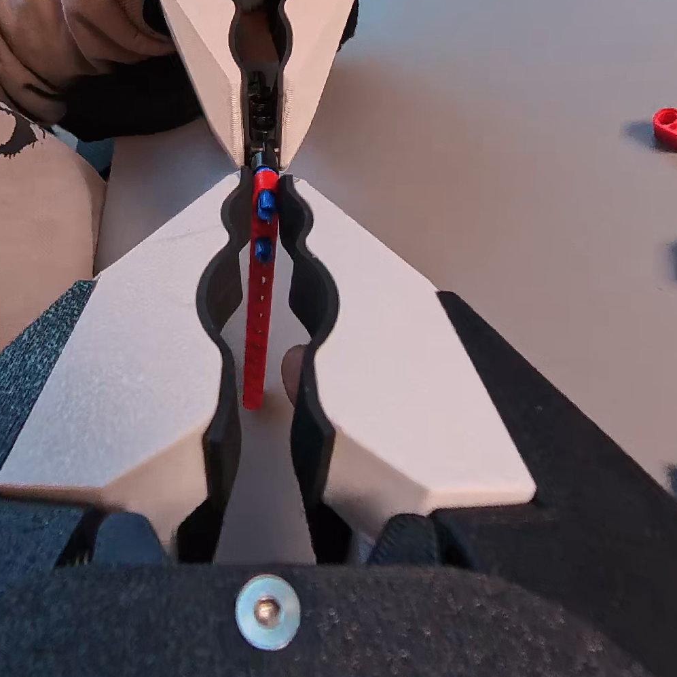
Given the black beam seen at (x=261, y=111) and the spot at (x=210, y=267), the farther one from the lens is the black beam seen at (x=261, y=111).
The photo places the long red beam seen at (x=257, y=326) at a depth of fifteen centimetres.
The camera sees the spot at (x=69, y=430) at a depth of seven centimetres.
